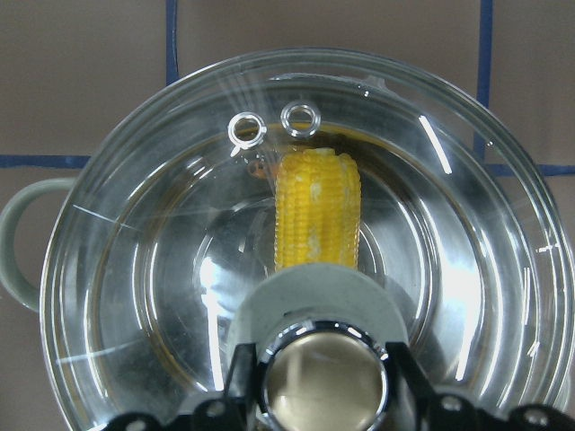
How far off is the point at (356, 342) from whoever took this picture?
approx. 138 millimeters

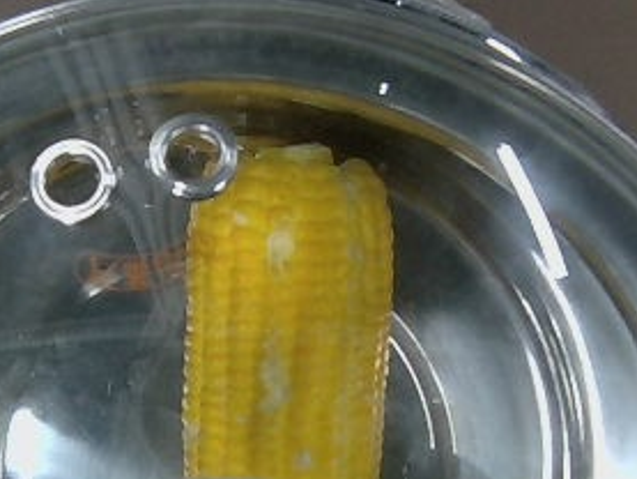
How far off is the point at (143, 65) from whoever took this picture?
approx. 210 millimeters

